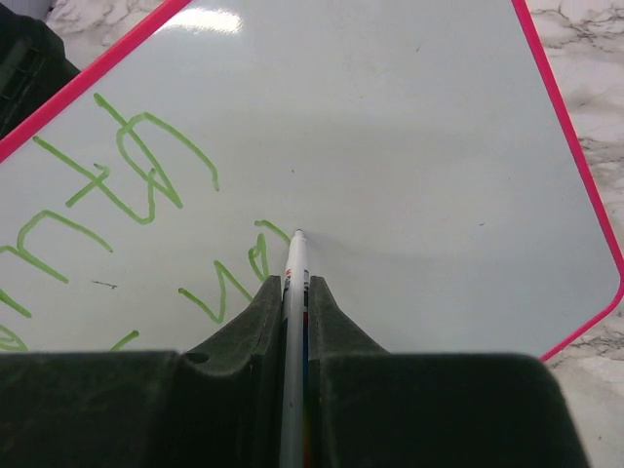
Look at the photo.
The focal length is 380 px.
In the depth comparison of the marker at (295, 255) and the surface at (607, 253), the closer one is the marker at (295, 255).
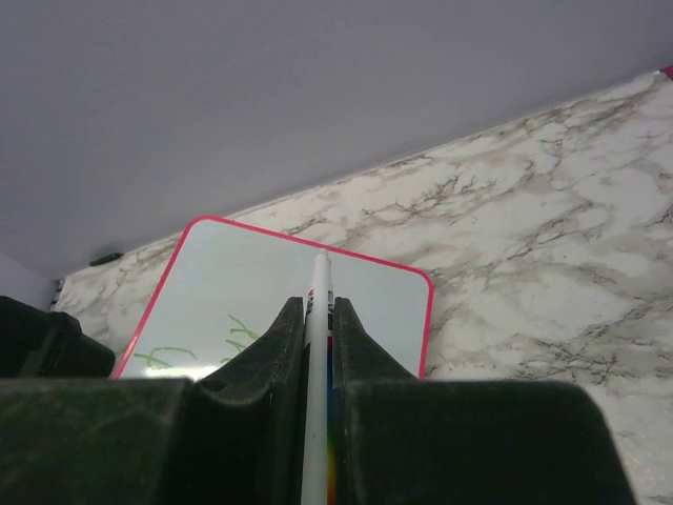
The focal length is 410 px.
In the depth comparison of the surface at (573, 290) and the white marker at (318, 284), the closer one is the white marker at (318, 284).
